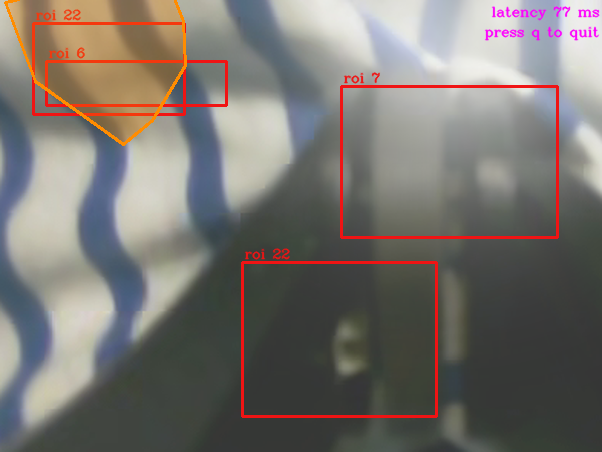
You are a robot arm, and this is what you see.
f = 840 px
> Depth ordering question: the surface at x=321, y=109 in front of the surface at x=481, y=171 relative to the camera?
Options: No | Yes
No
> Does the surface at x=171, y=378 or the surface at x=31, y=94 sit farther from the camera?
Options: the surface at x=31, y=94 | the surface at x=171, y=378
the surface at x=31, y=94
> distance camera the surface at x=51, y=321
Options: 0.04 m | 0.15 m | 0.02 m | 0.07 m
0.15 m
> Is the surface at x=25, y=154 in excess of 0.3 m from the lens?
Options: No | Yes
No
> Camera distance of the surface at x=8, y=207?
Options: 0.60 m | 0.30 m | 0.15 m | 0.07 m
0.15 m
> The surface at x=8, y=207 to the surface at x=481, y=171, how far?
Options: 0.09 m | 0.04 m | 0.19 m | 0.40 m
0.09 m
